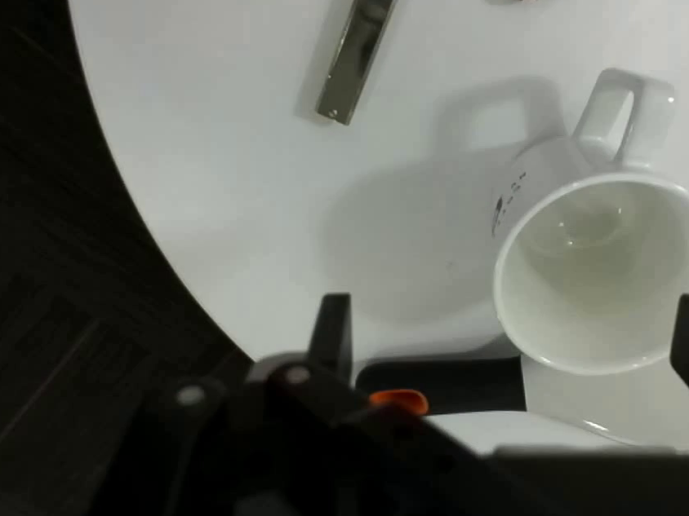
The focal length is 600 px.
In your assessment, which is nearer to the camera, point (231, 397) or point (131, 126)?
point (231, 397)

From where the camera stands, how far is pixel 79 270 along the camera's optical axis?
119.0 centimetres

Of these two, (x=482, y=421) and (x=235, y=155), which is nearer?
(x=235, y=155)

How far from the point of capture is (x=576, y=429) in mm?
385

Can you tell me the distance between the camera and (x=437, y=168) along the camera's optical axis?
1.016 feet

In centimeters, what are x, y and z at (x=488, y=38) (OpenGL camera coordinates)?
(6.8, 10.4, -27.8)

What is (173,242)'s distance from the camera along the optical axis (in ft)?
1.108

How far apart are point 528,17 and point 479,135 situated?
0.060 metres

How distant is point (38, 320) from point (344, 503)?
1.306 m

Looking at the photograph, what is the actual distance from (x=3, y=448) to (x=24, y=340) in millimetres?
319

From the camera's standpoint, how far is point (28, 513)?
4.994 feet

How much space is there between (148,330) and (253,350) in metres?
0.942

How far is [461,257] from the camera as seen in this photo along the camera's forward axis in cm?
33.3

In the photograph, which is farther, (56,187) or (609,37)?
(56,187)

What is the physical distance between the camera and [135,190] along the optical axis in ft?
1.063

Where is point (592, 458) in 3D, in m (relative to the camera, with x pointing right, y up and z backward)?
(0.039, -0.032, -0.092)

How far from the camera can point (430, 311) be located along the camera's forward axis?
35.1cm
